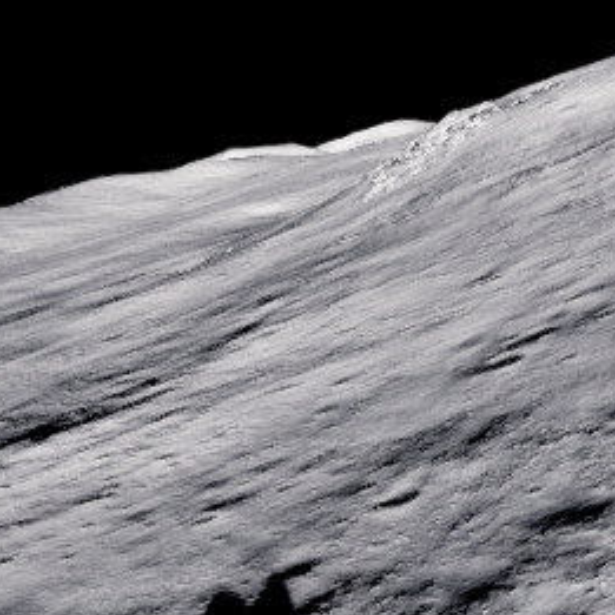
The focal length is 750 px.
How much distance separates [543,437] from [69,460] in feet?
43.1

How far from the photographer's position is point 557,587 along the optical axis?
25.6 ft

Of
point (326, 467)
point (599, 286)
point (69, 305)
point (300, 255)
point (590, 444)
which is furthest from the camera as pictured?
point (69, 305)

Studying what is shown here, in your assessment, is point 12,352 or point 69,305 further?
point 69,305

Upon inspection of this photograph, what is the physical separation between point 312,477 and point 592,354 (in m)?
5.48

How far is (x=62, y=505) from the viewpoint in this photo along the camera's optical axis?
16739 millimetres

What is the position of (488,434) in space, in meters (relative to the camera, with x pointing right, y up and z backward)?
(2.98, -2.08, -11.82)

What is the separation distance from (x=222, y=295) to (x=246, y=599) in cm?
2592

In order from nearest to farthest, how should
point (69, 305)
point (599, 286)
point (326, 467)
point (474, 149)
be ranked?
point (326, 467) → point (599, 286) → point (474, 149) → point (69, 305)

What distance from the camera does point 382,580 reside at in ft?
30.5

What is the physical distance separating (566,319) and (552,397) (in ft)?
11.7

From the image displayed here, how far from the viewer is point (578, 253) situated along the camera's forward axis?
18.8 metres

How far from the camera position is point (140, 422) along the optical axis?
68.2 feet

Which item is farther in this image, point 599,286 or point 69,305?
point 69,305

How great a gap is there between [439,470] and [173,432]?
903 cm

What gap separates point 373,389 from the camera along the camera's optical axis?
16094mm

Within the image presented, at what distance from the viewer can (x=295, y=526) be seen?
1172 centimetres

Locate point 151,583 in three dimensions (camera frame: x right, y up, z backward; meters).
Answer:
(-2.35, -4.30, -11.69)

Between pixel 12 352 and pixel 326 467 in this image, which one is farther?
pixel 12 352

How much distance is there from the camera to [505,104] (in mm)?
45958

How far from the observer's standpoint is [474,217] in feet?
91.2

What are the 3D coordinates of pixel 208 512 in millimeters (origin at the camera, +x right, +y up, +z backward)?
(-1712, -3720, -13564)

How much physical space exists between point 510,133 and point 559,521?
3375 centimetres
